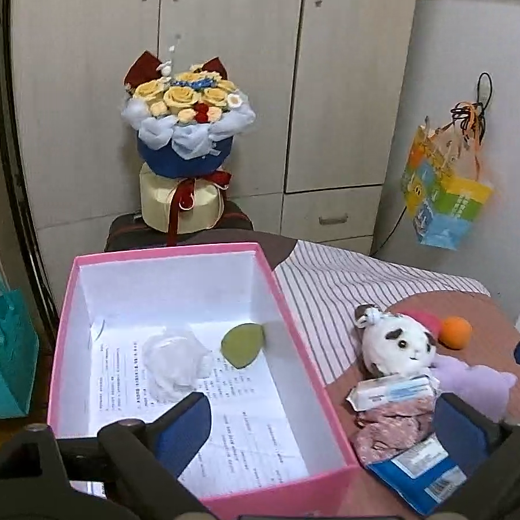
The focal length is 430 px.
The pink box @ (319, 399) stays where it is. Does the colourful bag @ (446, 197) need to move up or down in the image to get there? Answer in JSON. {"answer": "down"}
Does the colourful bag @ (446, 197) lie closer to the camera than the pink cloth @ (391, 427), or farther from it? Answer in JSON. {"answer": "farther"}
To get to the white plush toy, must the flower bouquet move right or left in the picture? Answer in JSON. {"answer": "right"}
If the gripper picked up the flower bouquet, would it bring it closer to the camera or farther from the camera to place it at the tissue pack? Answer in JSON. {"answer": "closer"}
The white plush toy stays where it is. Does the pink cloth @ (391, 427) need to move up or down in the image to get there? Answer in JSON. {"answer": "up"}
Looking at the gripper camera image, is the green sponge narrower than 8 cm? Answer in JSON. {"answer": true}
